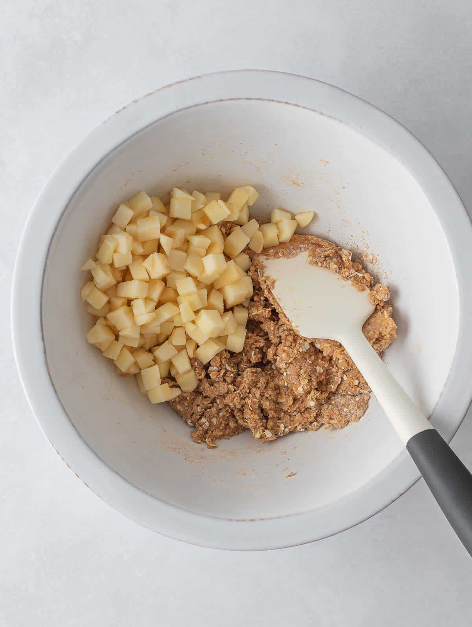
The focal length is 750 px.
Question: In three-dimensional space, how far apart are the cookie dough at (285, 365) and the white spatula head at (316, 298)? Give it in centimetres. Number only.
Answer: 4.9

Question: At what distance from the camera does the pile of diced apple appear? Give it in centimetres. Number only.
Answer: 49.9

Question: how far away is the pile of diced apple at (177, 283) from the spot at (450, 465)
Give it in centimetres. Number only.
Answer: 20.8

